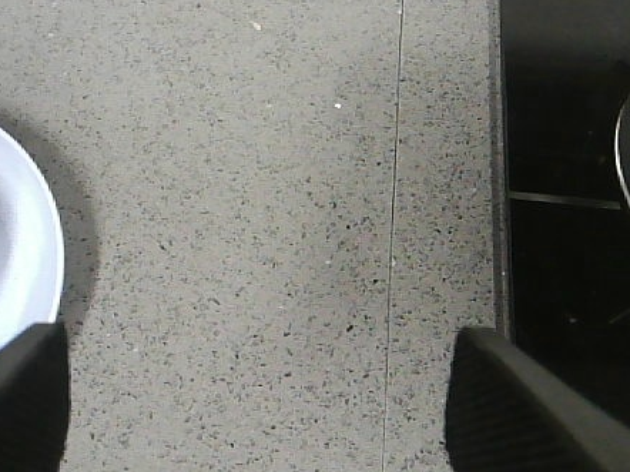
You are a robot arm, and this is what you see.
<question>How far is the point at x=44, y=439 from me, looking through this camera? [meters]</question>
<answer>0.105 meters</answer>
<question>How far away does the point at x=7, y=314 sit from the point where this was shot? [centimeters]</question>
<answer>34.6 centimeters</answer>
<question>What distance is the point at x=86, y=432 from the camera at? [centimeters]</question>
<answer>33.3 centimeters</answer>
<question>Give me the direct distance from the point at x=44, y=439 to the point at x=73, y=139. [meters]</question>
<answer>0.325 meters</answer>
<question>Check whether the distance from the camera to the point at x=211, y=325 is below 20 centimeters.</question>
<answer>No</answer>
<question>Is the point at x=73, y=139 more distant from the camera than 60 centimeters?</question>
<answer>No</answer>
